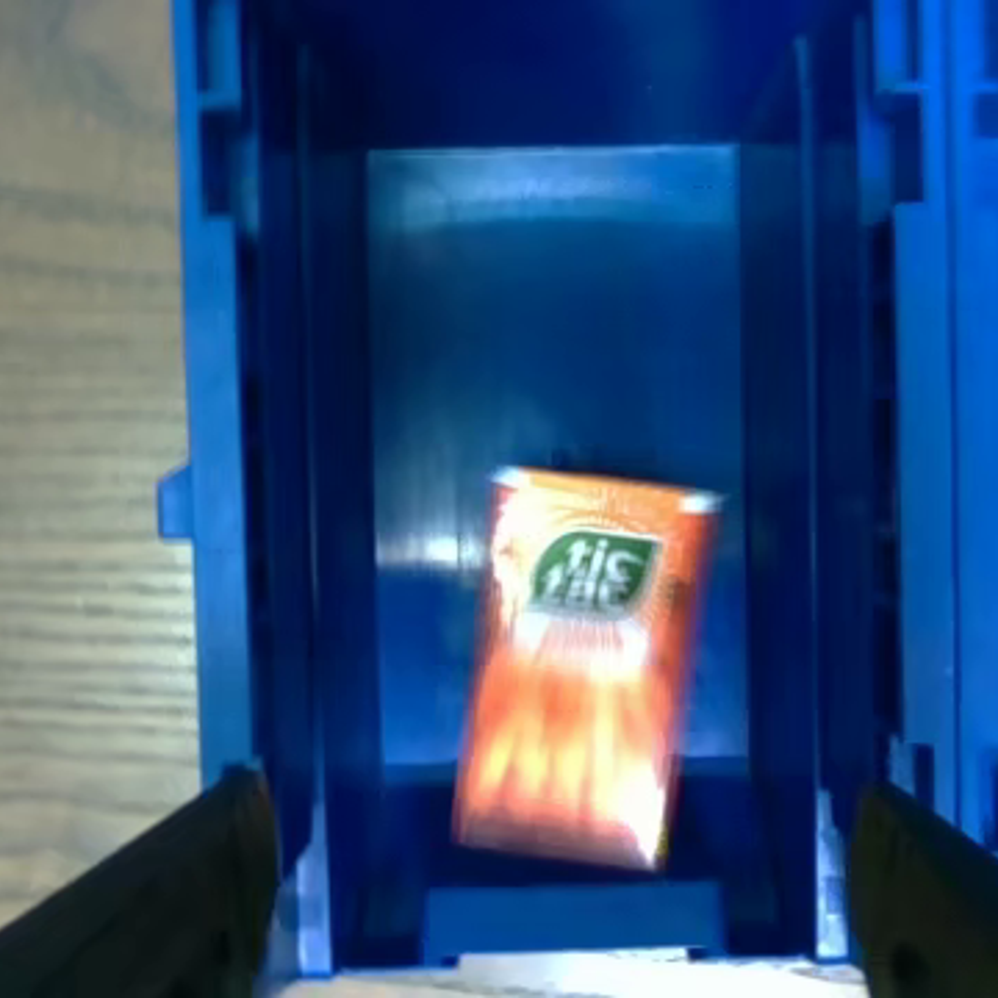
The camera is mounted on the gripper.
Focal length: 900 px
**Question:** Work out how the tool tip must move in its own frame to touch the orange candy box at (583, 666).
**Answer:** right: 3 mm; down: 25 mm; forward: 62 mm

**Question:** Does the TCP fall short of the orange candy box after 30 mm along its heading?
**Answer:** yes

